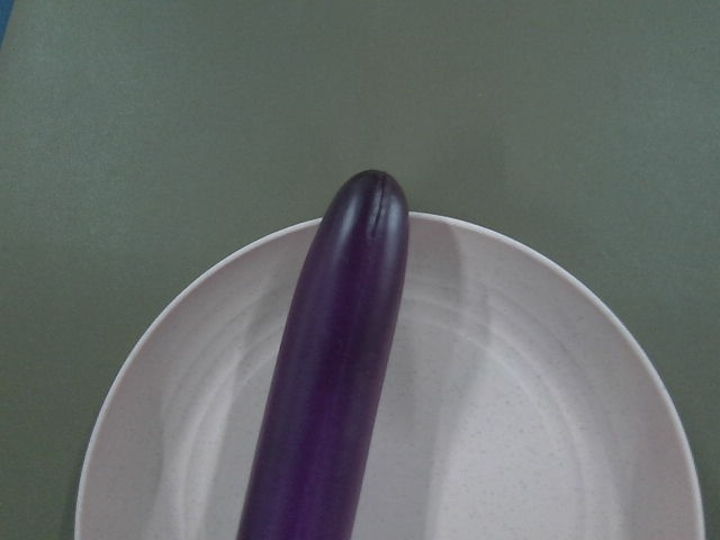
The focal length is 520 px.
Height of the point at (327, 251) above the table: 5.2 centimetres
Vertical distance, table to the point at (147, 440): 1.7 centimetres
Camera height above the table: 23.3 centimetres
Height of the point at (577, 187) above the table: 0.0 centimetres
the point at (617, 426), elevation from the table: 1.8 centimetres
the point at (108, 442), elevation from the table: 2.8 centimetres
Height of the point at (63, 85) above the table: 0.0 centimetres
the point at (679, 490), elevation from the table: 2.8 centimetres
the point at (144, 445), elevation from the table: 1.7 centimetres
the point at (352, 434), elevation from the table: 5.1 centimetres
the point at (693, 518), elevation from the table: 2.9 centimetres
